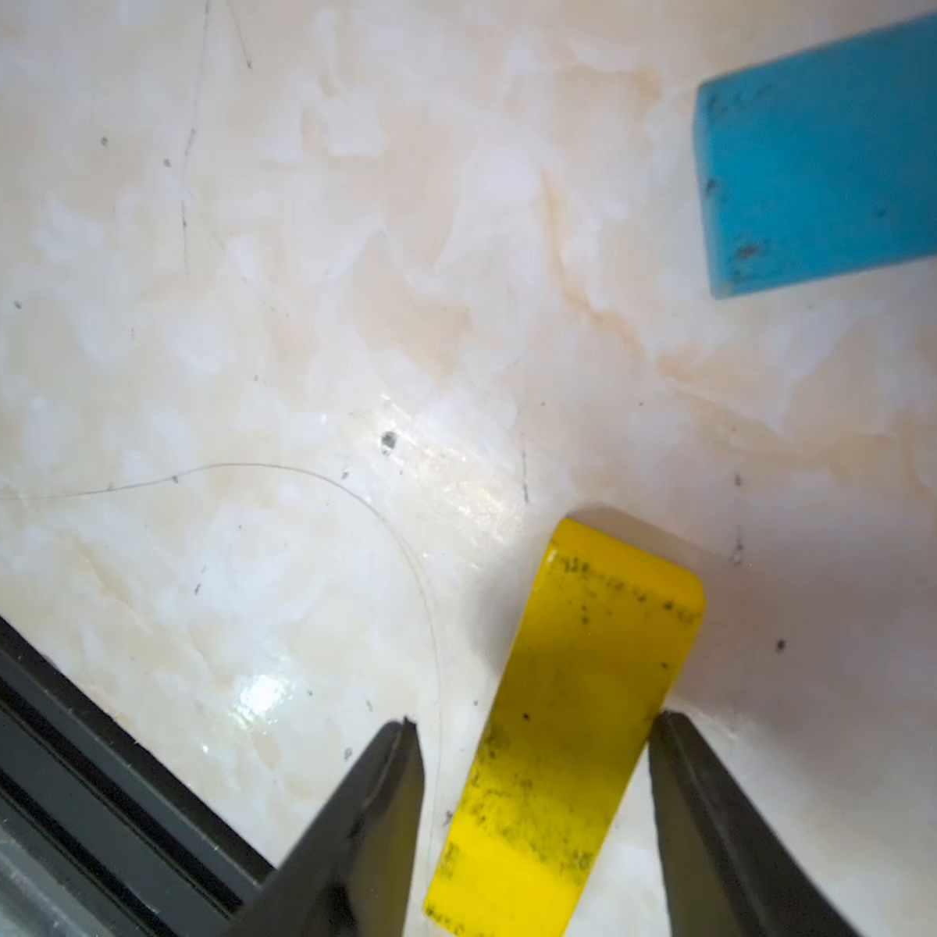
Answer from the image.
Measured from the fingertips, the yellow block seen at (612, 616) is 26 mm away.
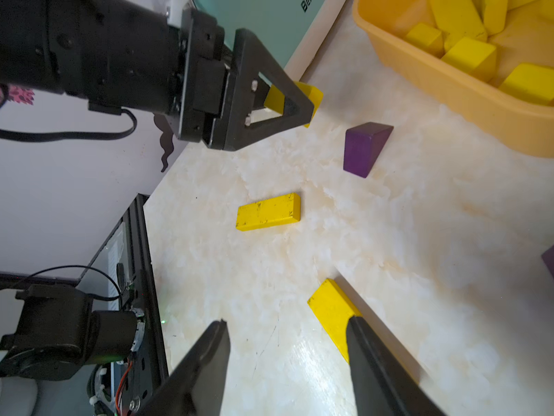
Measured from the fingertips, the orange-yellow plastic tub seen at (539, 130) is 175 mm away.
